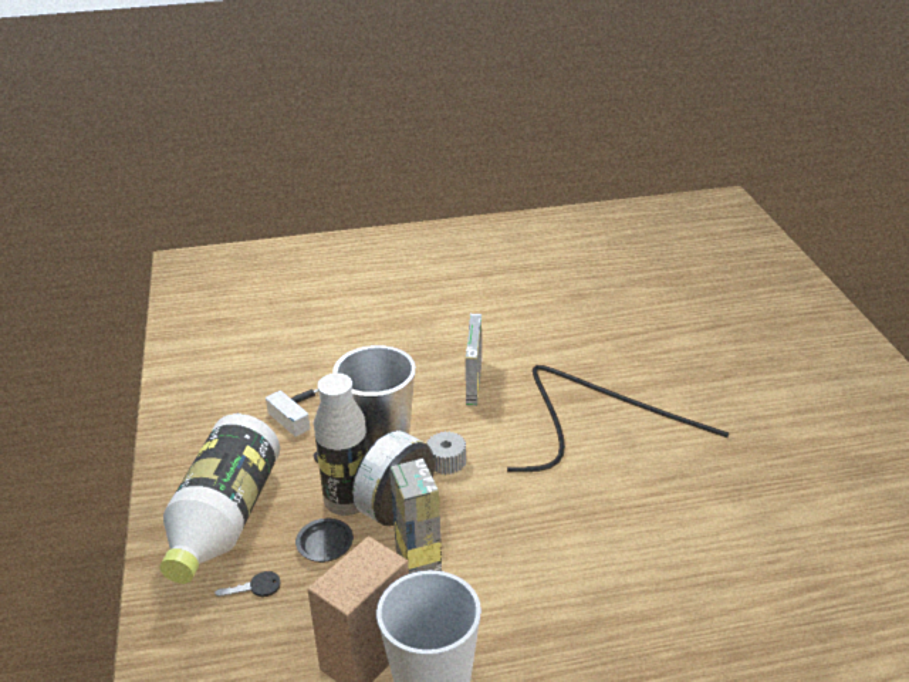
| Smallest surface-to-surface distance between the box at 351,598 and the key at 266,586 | 9 cm |
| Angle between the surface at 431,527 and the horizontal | 90 degrees |
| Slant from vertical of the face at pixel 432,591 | 6 degrees |
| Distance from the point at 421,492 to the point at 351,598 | 11 cm |
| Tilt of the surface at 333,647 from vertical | 0 degrees |
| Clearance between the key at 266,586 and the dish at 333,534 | 3 cm |
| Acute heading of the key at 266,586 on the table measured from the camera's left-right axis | 23 degrees |
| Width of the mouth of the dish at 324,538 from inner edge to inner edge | 5 cm |
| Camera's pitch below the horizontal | 35 degrees |
